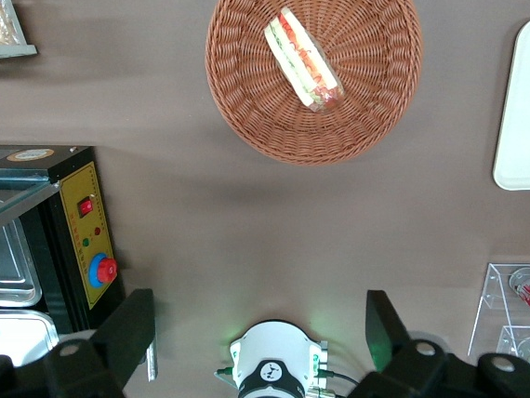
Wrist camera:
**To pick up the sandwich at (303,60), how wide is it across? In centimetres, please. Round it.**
5

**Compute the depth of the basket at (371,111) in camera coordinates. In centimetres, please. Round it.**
55

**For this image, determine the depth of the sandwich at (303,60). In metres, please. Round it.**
0.45

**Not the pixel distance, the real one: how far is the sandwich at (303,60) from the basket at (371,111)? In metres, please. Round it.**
0.15

